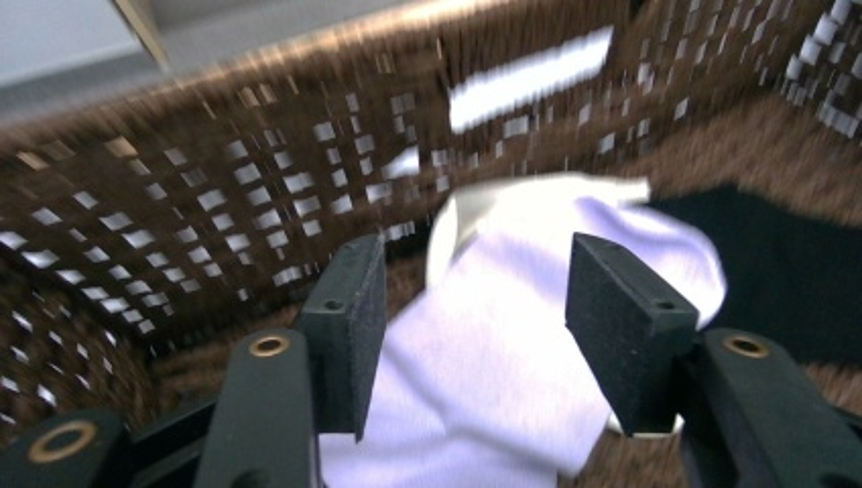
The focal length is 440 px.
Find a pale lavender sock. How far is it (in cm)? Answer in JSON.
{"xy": [488, 375], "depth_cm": 15.8}
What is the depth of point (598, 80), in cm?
18.7
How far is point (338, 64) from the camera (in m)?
0.129
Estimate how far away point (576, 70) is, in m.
0.177
